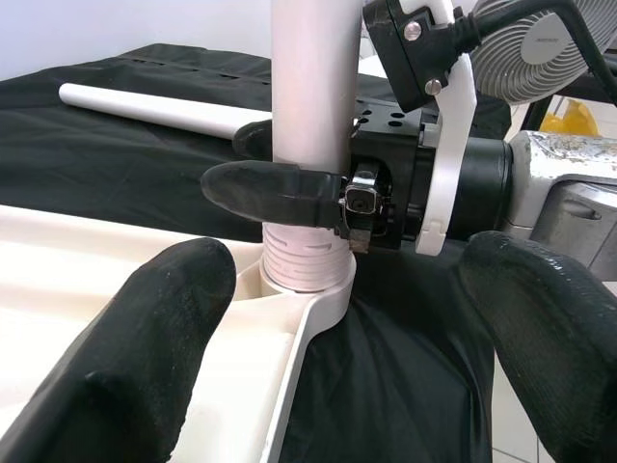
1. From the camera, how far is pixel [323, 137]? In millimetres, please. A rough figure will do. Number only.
170
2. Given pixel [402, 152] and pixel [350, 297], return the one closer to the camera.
pixel [402, 152]
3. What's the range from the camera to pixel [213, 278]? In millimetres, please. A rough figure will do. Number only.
87
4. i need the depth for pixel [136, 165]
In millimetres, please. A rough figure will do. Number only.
336
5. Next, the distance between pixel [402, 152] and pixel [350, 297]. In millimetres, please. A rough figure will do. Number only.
105
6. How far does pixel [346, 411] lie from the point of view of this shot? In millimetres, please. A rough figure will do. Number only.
179
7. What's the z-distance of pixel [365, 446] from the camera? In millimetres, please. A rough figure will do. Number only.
167
